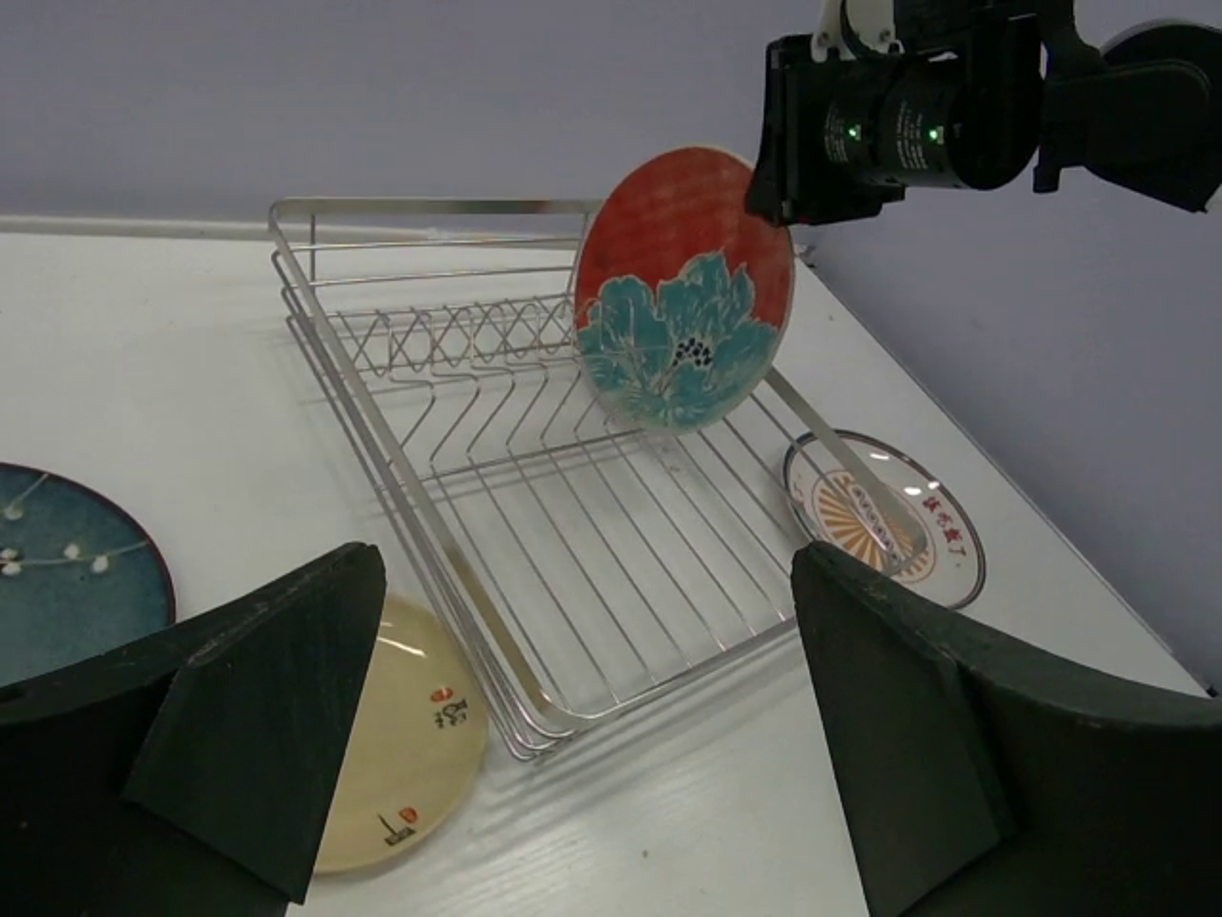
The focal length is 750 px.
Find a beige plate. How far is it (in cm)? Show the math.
Position in the image: (417, 744)
Edges: (386, 859), (446, 634)
Span in the image = √((446 − 386)² + (859 − 634)²) = 233 px
Physical span ≈ 12.6 cm
Depth = focal length × physical span ÷ span in the image = 750 × 12.6 ÷ 233 = 40.6 cm
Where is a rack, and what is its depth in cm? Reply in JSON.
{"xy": [600, 558], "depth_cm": 52.8}
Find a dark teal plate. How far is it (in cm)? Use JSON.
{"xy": [86, 591], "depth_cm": 37.5}
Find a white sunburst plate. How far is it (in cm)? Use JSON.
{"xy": [944, 574], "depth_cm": 65.3}
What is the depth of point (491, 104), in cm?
67.0
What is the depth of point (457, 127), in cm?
67.4
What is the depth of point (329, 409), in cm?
52.8
